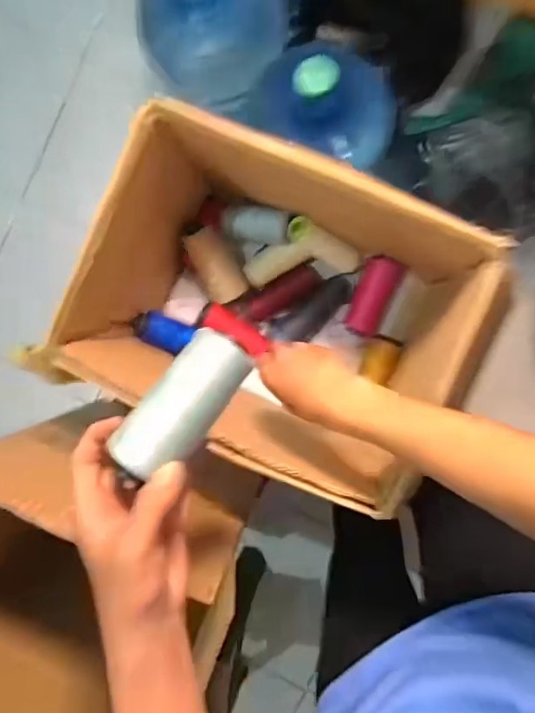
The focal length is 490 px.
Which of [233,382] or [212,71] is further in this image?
[212,71]

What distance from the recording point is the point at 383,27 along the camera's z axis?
2.396ft

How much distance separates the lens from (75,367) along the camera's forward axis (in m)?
0.498

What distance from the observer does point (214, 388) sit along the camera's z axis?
0.326m

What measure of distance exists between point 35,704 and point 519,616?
0.563 m

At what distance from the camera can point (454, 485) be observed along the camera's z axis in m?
0.355

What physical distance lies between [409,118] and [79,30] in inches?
62.17

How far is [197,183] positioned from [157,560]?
527mm

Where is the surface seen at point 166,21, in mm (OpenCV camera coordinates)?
(-175, -584, 816)

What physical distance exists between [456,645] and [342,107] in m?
0.766

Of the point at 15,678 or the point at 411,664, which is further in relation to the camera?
the point at 15,678

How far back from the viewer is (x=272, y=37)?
918 millimetres

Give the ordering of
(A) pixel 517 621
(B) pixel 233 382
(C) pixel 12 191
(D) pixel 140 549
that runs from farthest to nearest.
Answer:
1. (C) pixel 12 191
2. (A) pixel 517 621
3. (B) pixel 233 382
4. (D) pixel 140 549

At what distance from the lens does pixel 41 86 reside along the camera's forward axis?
1887 mm

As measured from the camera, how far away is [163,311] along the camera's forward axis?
0.736m

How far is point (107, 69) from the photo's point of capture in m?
1.548

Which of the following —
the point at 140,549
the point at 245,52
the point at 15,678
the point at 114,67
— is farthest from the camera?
the point at 114,67

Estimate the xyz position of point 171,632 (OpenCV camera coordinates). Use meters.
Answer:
(-0.060, 0.174, 0.319)

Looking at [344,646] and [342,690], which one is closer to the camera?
[342,690]

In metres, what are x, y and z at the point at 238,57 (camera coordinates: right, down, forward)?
(-0.057, -0.586, 0.921)

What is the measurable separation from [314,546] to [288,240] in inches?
37.57

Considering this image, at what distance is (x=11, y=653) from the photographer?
613 millimetres

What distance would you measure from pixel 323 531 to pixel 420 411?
3.468 ft
